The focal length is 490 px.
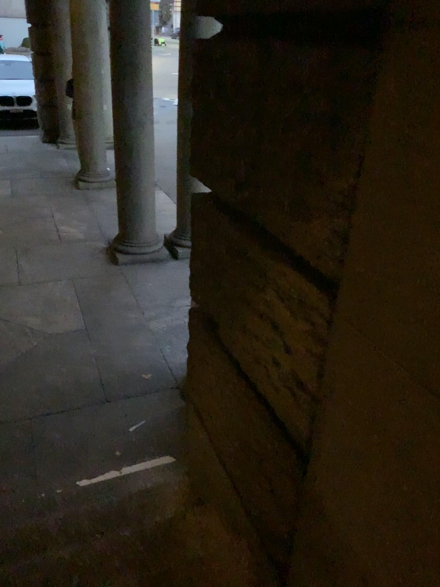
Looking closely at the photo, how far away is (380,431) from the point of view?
0.89m

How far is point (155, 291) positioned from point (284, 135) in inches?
145

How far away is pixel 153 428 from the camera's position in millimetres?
3053

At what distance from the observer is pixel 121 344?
3.92m

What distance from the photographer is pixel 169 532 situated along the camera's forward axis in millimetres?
1946

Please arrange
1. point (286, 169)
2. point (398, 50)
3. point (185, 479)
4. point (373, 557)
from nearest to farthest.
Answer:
point (398, 50) < point (373, 557) < point (286, 169) < point (185, 479)

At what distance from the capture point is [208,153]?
1594 millimetres

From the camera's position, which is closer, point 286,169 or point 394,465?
point 394,465

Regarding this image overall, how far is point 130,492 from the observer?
2.34 m

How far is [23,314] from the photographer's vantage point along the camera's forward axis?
14.0 feet

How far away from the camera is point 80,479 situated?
8.43ft

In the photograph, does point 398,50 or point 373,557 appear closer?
point 398,50

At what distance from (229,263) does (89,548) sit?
1.23 metres

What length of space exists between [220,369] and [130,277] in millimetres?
3348

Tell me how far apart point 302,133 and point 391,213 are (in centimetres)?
37

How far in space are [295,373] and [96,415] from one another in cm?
226

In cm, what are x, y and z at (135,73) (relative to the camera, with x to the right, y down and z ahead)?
(-82, -208, 472)

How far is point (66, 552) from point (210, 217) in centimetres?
138

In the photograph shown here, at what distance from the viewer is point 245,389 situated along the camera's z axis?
1.59 meters

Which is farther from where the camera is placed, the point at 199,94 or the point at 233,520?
the point at 233,520

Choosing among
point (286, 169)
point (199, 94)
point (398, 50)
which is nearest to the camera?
point (398, 50)

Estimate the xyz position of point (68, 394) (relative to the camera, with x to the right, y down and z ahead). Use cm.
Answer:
(-104, 74, 336)

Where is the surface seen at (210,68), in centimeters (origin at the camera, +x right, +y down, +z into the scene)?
(-3, -67, 148)
